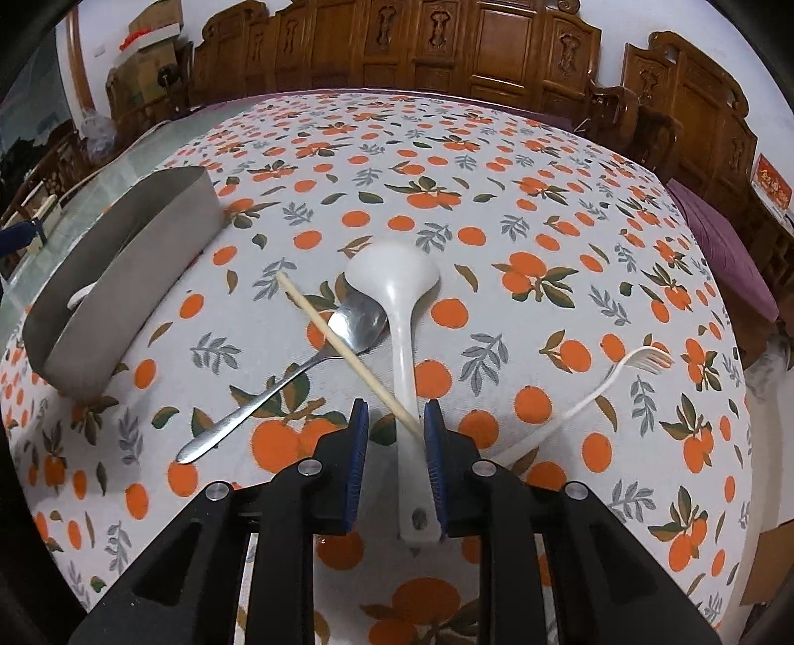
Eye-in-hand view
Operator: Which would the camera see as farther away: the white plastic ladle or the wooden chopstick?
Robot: Looks like the white plastic ladle.
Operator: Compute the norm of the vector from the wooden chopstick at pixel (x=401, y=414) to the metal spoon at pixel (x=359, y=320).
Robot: Close to 51 mm.
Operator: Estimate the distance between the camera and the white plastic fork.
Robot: I'd estimate 151 mm.
